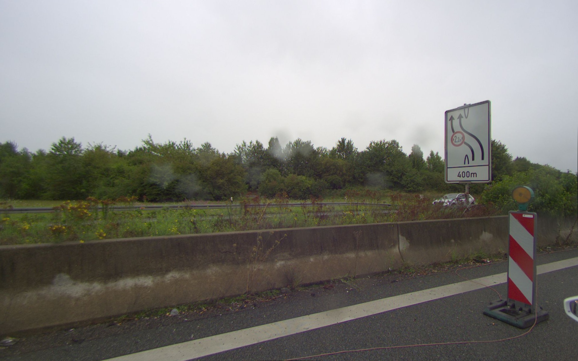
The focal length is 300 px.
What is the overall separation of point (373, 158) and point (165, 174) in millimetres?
43620

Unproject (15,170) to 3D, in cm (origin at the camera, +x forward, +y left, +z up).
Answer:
(3714, 3450, 150)

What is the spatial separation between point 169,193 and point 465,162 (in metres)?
30.3

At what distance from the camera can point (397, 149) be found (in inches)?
2556

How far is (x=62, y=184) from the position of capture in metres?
34.8

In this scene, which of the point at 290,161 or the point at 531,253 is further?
the point at 290,161

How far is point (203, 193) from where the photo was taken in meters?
33.9

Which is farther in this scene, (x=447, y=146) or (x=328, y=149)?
(x=328, y=149)

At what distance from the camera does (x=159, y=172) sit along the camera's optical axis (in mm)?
31550

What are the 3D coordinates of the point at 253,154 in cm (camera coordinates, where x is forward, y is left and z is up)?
(6855, 880, 619)

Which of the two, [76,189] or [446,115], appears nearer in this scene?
[446,115]

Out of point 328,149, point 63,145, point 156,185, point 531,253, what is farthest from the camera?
point 328,149

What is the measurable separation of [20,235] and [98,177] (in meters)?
37.9

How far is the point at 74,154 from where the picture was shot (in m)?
36.6

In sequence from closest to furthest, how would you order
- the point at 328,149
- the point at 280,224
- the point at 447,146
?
the point at 280,224 < the point at 447,146 < the point at 328,149

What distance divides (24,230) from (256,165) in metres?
62.5

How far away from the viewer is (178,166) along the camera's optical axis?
3331cm

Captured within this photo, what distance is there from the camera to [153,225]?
13.0 feet

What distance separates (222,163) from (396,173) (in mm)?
40291

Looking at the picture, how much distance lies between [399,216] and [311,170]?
5620 cm

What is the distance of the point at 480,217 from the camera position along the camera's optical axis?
3.75 meters

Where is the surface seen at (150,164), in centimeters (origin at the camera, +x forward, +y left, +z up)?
(3169, 1506, 191)

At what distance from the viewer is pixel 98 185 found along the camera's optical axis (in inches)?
1332
